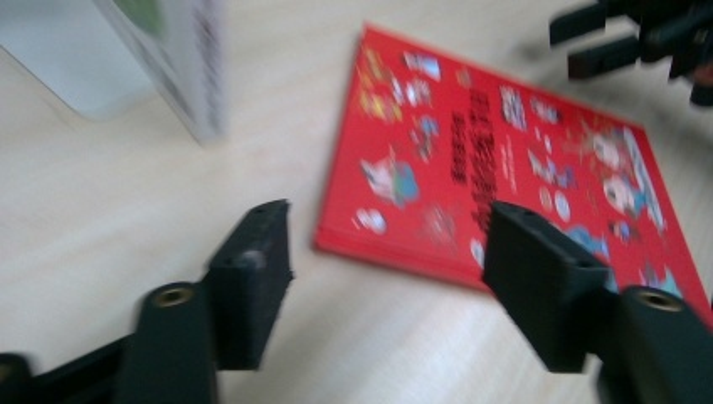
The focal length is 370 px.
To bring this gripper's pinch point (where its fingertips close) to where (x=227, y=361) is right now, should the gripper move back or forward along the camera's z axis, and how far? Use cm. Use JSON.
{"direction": "back", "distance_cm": 4.2}

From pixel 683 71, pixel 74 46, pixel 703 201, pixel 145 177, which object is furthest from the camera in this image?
pixel 703 201

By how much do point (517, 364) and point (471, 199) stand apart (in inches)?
3.46

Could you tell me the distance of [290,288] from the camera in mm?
166

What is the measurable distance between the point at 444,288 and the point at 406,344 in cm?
3.6

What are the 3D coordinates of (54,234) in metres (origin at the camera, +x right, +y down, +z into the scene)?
(-0.124, 0.013, 0.149)

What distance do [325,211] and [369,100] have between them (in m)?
0.084

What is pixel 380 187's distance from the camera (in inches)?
7.67

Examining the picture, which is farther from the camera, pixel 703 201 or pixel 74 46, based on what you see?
pixel 703 201

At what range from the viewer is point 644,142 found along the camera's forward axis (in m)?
0.291

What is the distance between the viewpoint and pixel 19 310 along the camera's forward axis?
5.27 inches

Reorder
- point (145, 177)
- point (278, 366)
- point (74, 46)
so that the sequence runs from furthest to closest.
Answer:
point (74, 46)
point (145, 177)
point (278, 366)

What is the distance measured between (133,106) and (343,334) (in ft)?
0.510

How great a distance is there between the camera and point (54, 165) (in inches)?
6.37

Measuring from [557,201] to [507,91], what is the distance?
3.65 inches

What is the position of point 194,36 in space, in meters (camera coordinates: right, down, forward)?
(-0.059, -0.061, 0.132)

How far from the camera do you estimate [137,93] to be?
0.191m

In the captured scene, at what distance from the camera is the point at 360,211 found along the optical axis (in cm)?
18.5

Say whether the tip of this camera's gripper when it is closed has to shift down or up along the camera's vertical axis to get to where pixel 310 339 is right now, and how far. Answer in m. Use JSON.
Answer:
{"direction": "down", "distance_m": 0.052}

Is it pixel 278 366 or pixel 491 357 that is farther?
pixel 491 357

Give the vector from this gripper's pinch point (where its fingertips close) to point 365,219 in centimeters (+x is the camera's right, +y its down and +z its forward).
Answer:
(-0.5, 0.1, 7.0)

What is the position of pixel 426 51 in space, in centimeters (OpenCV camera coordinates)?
(5.1, -11.0, 26.6)

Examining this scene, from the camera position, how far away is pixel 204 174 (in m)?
0.181

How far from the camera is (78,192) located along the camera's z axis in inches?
6.27

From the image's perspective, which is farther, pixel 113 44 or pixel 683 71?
pixel 683 71

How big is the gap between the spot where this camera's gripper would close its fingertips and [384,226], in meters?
0.071

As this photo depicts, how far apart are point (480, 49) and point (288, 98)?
18.3 centimetres
